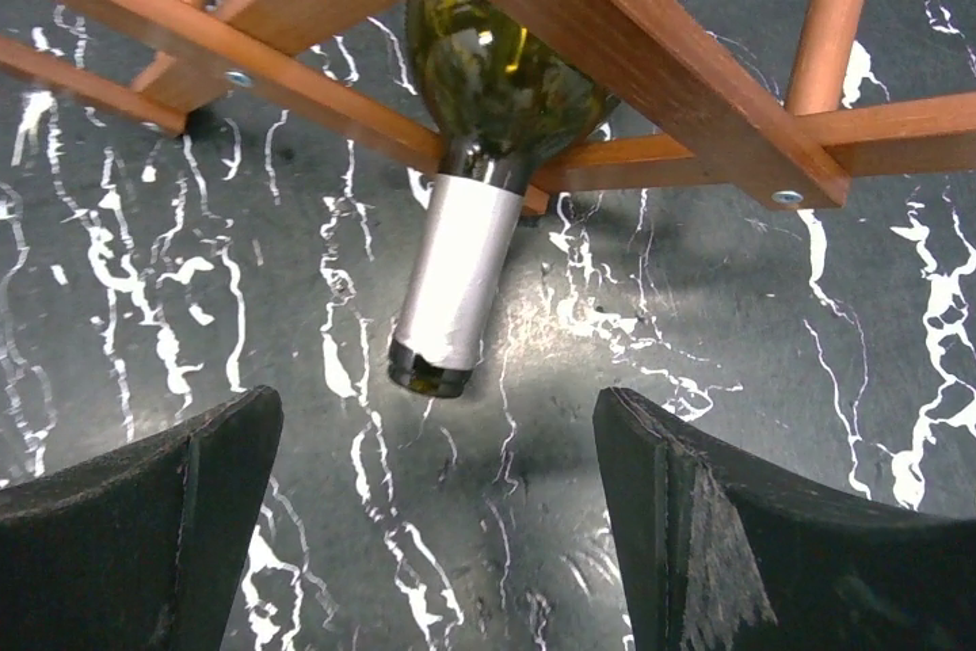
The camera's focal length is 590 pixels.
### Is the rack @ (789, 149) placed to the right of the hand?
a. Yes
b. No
a.

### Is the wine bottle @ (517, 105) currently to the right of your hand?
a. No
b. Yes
b.

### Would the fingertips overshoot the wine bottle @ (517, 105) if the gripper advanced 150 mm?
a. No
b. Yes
b.

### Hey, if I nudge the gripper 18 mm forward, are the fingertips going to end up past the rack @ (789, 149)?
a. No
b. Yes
a.

